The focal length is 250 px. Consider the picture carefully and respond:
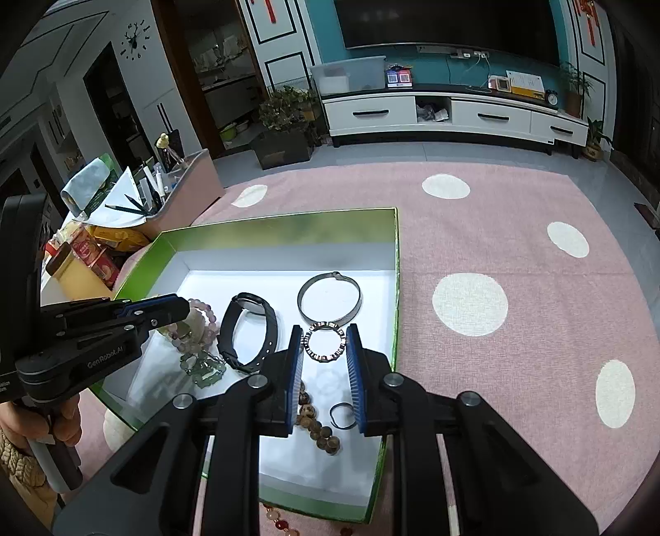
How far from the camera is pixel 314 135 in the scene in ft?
5.509

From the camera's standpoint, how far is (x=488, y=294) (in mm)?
199

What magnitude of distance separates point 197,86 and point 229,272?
2.728 m

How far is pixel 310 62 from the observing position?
4.698 ft

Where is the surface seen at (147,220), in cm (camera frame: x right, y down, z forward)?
(-30.2, -8.0, 34.8)

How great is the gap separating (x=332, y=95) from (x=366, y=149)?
447mm

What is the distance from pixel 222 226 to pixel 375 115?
1566 millimetres

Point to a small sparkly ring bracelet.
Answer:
[325, 342]

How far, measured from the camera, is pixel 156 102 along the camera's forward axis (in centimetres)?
180.1

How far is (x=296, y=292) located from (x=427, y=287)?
0.127 meters

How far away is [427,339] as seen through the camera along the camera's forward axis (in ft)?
0.618

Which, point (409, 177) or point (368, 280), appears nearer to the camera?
point (368, 280)

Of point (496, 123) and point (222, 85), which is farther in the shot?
point (222, 85)

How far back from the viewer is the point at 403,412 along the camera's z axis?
60 mm

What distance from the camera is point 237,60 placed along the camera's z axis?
8.848ft

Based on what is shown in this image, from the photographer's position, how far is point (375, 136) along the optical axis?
156.2 centimetres

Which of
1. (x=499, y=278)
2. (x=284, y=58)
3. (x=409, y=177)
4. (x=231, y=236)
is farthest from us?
(x=284, y=58)

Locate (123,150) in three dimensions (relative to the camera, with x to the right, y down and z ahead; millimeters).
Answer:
(-2979, -1733, 2533)
